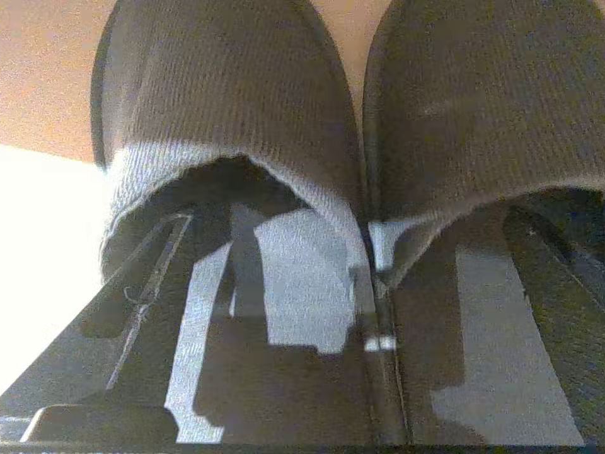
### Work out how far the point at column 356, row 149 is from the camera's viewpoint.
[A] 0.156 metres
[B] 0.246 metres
[A] 0.156 metres

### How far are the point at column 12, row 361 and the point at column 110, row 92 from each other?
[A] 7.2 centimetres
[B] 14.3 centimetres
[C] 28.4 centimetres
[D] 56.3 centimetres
[B] 14.3 centimetres

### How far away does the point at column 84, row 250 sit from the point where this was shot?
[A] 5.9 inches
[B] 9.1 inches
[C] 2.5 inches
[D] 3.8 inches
[A] 5.9 inches

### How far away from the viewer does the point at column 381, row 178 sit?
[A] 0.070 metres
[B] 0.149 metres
[B] 0.149 metres

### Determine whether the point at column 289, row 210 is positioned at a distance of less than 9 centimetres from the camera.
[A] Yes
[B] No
[B] No

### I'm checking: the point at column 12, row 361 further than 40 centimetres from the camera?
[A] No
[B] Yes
[A] No

